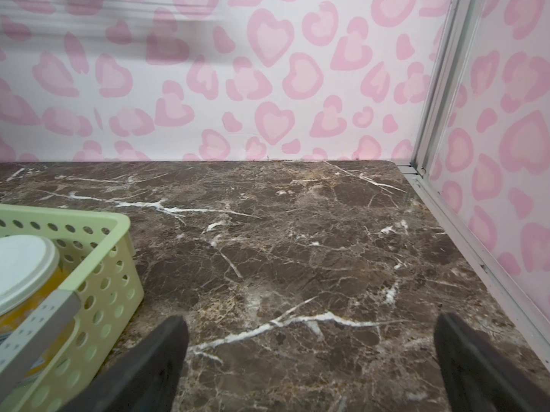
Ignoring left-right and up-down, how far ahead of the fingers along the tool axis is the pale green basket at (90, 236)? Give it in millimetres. 105 millimeters
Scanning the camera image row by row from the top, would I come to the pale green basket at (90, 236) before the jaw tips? yes
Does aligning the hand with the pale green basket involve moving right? no
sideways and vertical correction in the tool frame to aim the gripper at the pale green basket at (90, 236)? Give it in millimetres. 179 millimeters left, then 41 millimeters down
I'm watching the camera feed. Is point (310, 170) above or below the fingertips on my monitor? above
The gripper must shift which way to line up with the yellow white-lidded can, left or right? left
